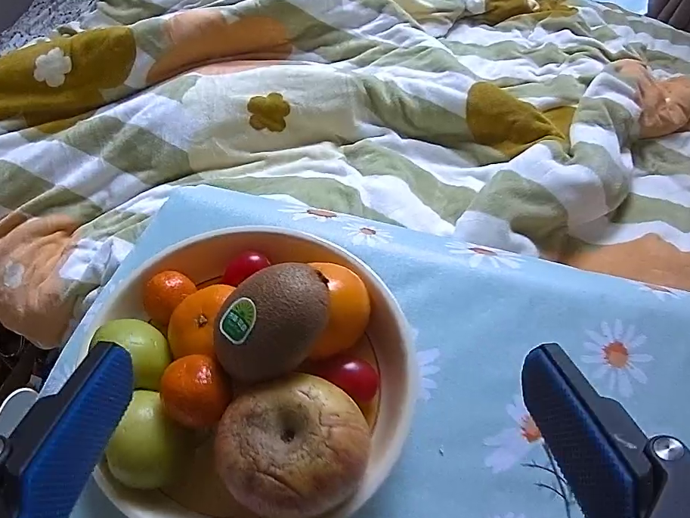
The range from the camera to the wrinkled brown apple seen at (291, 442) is 18.5 centimeters.
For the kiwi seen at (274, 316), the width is 4.5 centimeters.
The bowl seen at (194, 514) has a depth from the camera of 20.8 centimeters.
